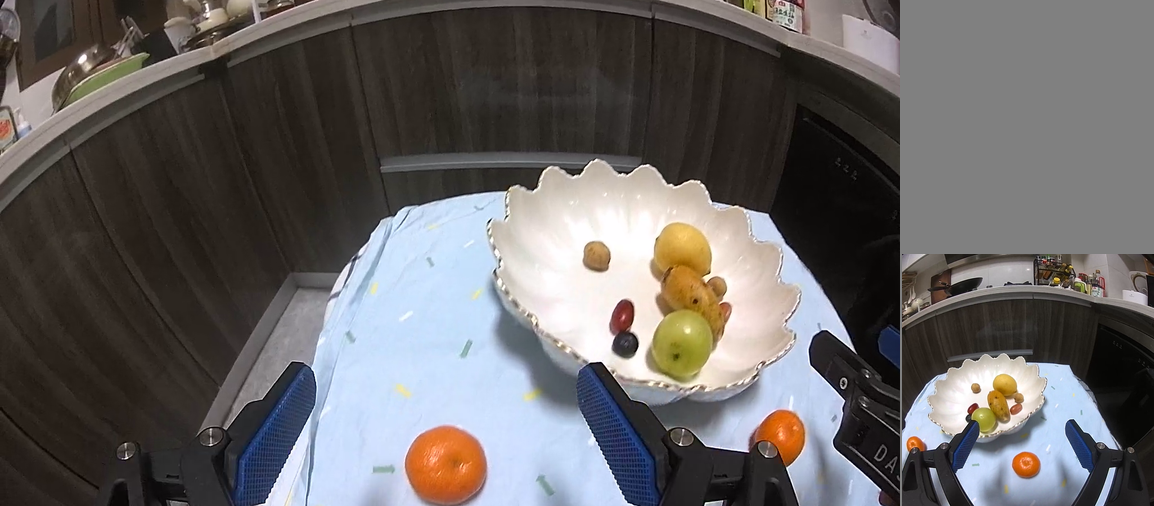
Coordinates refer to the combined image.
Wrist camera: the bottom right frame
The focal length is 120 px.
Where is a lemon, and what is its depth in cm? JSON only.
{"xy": [1005, 385], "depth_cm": 27.6}
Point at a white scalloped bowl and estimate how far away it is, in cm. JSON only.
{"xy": [952, 390], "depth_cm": 29.8}
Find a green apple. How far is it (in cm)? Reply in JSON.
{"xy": [983, 419], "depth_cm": 20.7}
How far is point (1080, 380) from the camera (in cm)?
36.8
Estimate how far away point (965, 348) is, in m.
0.656
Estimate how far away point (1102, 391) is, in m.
0.607
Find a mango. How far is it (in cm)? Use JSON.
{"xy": [998, 403], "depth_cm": 23.3}
